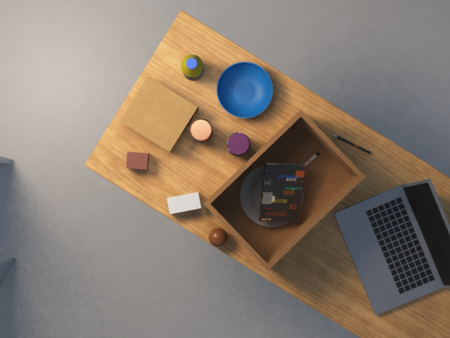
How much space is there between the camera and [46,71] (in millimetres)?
4041

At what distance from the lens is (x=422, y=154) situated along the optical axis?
4.040 meters

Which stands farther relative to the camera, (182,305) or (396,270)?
(182,305)

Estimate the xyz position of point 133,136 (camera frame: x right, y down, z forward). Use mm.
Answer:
(-272, -97, 3128)

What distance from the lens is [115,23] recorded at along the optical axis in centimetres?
404.2

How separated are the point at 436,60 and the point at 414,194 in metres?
1.138

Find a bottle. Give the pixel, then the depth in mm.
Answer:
[193, 67], 2943 mm

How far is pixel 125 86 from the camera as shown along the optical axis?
4041 millimetres

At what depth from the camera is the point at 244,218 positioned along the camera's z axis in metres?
3.124

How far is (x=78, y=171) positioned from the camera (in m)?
4.038

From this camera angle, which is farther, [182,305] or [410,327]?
[182,305]

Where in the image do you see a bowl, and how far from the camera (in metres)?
(244,89), 3.125 metres

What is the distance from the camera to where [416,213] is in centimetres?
308.5

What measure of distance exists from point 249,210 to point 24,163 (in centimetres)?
125.7

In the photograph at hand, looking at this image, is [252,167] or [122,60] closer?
[252,167]

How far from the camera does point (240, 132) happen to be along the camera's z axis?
3.128 metres

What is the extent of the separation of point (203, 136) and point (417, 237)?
2.302 ft

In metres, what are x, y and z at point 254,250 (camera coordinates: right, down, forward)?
(0.082, 0.227, 2.956)

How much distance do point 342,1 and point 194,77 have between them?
120.4 centimetres
